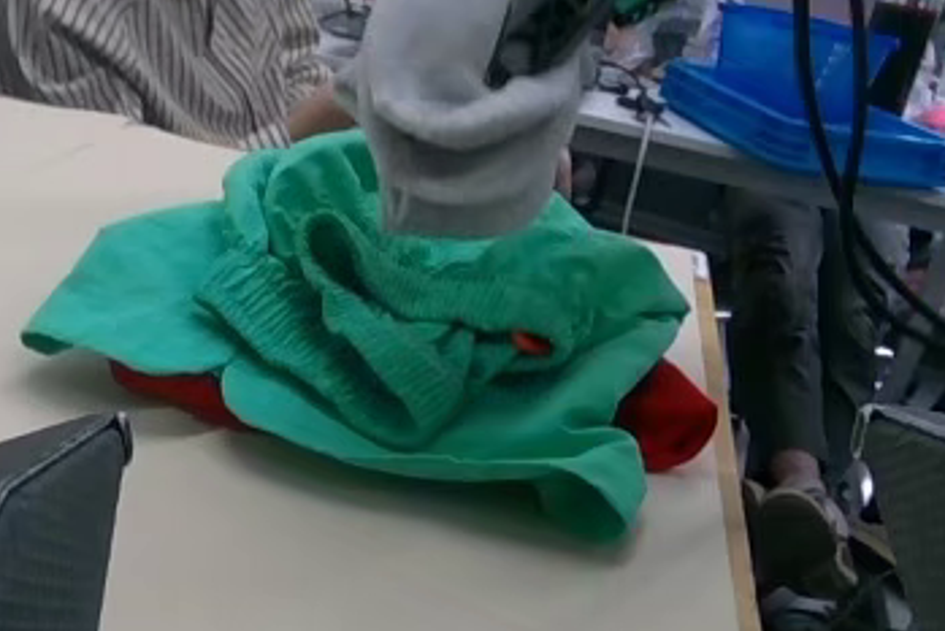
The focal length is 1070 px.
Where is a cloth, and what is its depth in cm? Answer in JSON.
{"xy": [356, 339], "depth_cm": 38.5}
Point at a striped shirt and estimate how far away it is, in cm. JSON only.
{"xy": [79, 9], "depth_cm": 91.1}
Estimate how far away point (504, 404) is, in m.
0.39
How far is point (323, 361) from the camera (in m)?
0.39
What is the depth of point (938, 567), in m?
0.09
